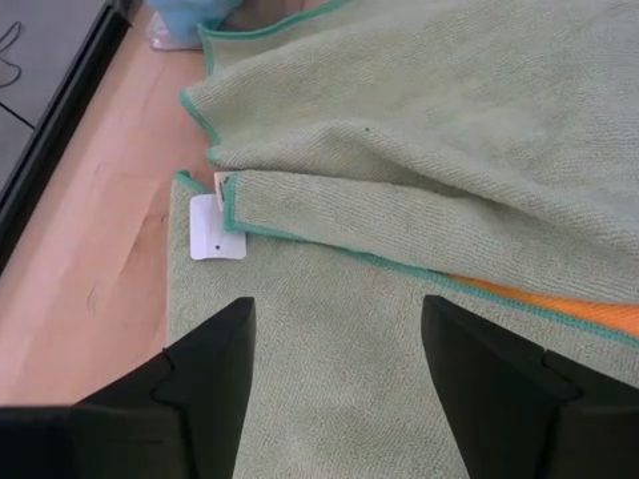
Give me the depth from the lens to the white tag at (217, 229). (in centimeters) About 26.5cm from the camera.
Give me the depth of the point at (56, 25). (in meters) The depth is 1.958m.
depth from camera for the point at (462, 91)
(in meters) Estimated at 0.263m.
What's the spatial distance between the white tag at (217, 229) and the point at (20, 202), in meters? Straight line: 0.193m.
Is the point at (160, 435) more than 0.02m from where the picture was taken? Yes
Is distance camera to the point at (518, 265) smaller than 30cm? Yes
